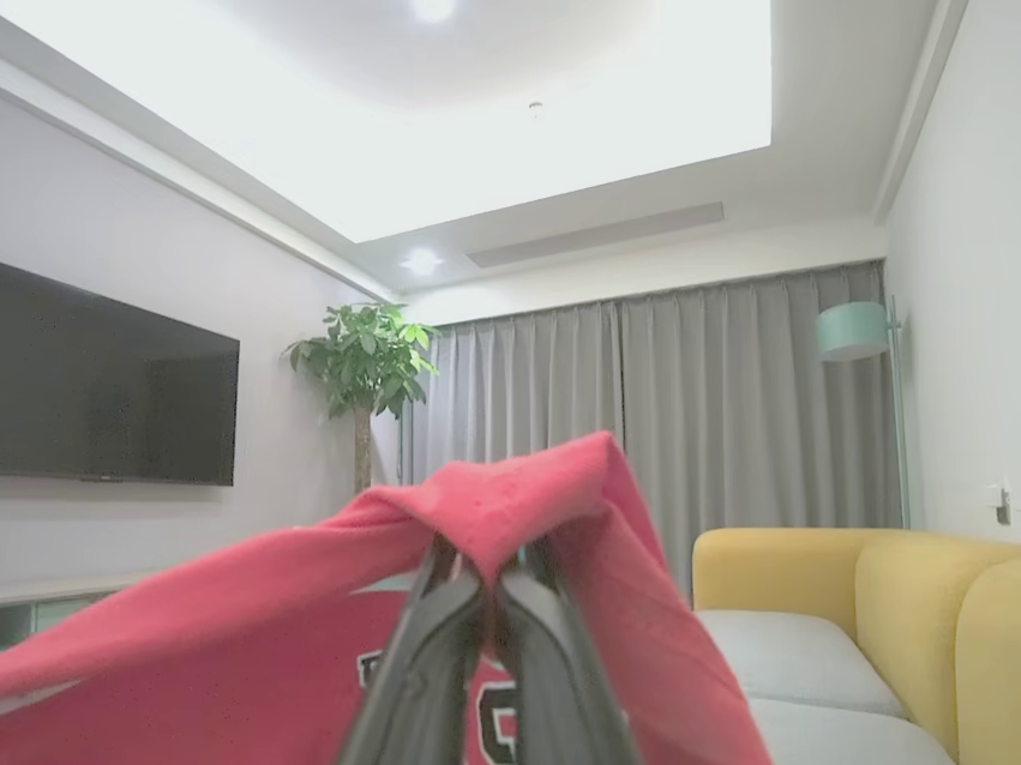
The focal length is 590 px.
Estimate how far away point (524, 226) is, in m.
3.299
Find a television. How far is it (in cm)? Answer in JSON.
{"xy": [72, 385], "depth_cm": 215.0}
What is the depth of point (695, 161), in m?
2.626
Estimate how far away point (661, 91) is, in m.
2.198
